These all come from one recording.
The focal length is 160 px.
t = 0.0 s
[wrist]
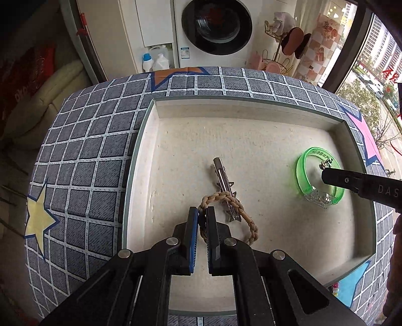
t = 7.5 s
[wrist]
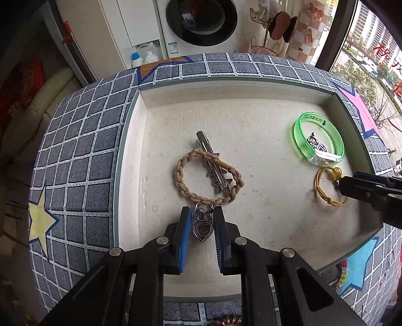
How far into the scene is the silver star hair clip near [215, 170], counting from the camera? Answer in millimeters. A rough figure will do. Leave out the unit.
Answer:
137
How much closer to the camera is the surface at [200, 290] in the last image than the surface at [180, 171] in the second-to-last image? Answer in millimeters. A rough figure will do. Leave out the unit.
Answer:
49
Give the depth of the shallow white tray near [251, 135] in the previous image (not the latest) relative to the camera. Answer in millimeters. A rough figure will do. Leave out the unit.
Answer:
175
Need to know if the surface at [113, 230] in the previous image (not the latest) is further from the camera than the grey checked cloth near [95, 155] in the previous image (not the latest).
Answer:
no
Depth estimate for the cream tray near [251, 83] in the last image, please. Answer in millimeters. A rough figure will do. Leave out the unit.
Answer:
158
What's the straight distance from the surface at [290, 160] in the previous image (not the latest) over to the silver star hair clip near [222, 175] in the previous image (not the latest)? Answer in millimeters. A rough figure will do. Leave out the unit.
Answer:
87
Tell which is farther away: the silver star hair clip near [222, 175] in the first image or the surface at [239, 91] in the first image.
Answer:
surface at [239, 91] in the first image
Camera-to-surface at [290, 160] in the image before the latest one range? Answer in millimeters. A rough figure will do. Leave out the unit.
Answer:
161
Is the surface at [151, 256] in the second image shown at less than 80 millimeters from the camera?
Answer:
yes
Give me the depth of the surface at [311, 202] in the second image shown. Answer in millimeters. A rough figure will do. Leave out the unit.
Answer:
128
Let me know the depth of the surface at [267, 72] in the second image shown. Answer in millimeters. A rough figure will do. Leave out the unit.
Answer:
206
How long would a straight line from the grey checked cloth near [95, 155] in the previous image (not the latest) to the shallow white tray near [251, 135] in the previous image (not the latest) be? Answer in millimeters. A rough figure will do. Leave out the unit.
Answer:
200
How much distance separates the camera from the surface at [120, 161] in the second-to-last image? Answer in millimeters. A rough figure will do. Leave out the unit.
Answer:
165
